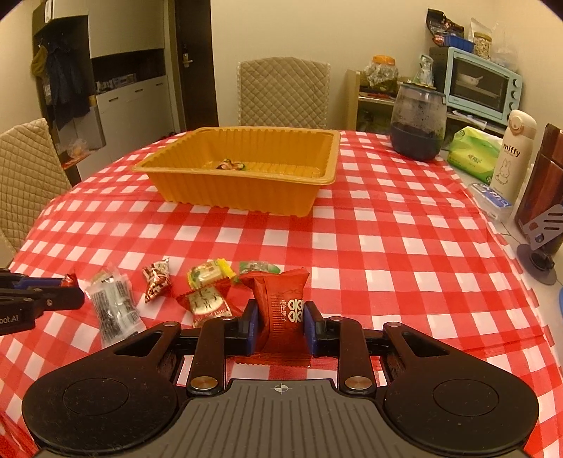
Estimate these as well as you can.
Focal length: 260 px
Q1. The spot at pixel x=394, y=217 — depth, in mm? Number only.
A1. 329

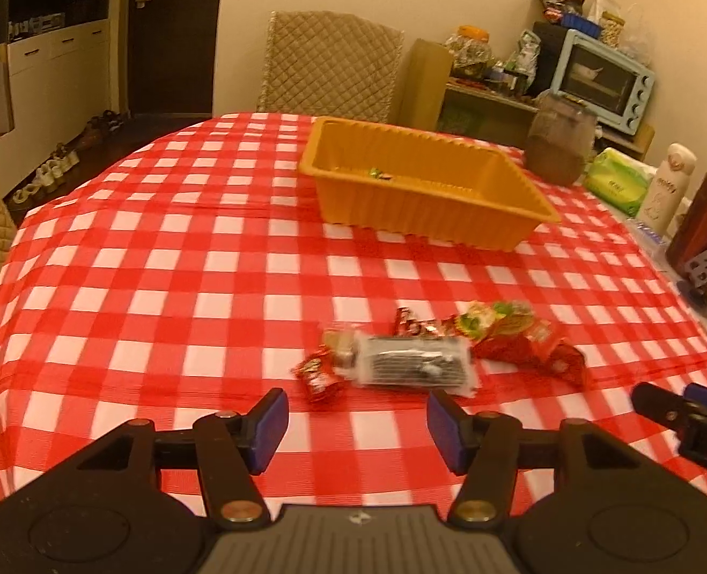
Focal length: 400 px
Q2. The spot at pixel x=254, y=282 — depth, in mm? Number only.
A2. 330

